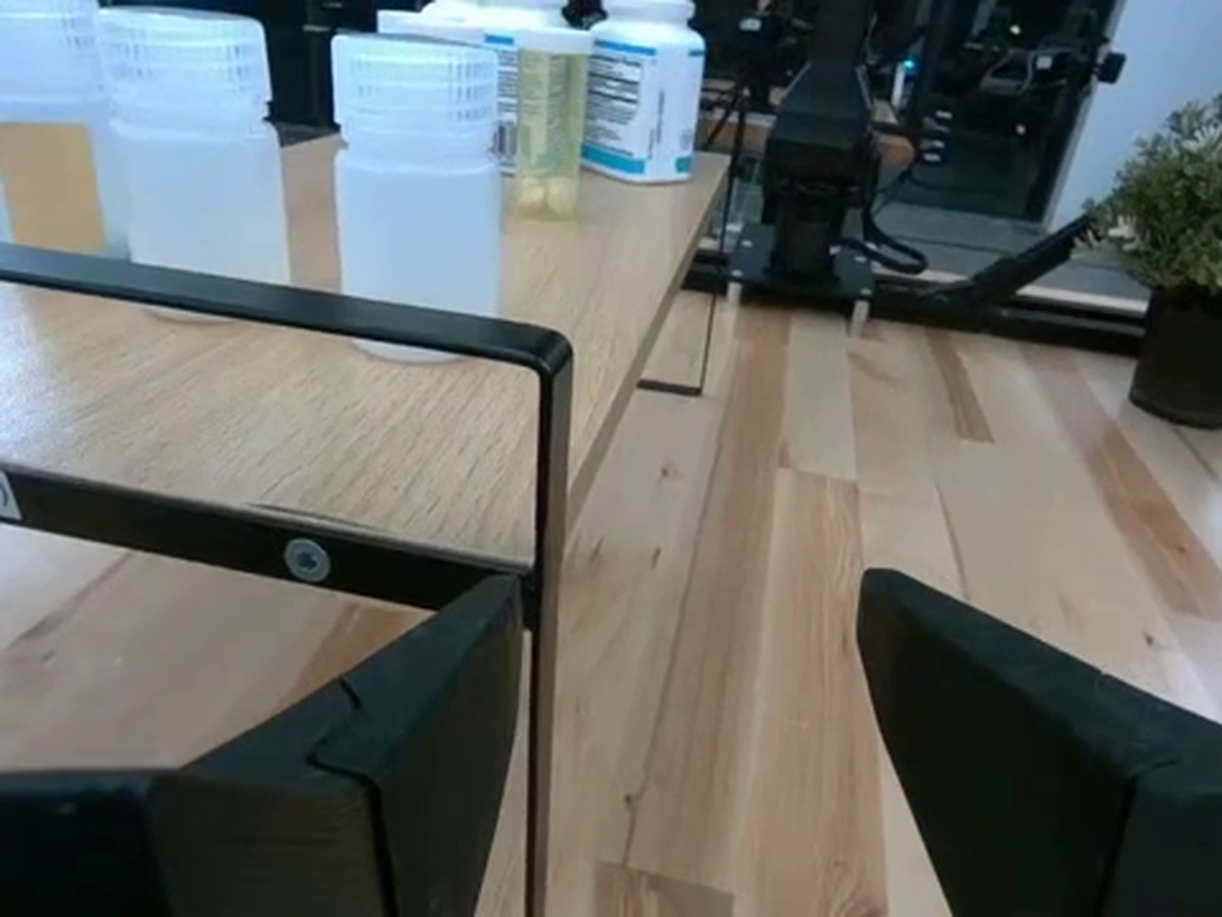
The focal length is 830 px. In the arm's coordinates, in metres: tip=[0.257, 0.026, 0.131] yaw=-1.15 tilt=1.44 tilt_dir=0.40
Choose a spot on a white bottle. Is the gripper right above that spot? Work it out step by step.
White bottle: at (647, 47)
Spot straight below the gripper: below the picture
Error right in the picture ~ -0.002 m
Error up in the picture ~ 0.307 m
Picture right, in the arm's axes = (cos(yaw), sin(yaw)) = (cos(-1.15), sin(-1.15)) = (0.408, -0.913)
Picture up, in the arm's axes = (-sin(yaw), cos(yaw)) = (0.913, 0.408)
Move = error right * picture right + error up * picture up = -0.002 * (0.408, -0.913) + 0.307 * (0.913, 0.408) = (0.279, 0.127) m
Goal = tip + move = (0.257, 0.026) + (0.279, 0.127) = (0.536, 0.153) m
Length of the move = sqrt(0.279**2 + 0.127**2) = 0.307 m
Lined up (within 0.02 m)? 0.307 >= 0.02, so no
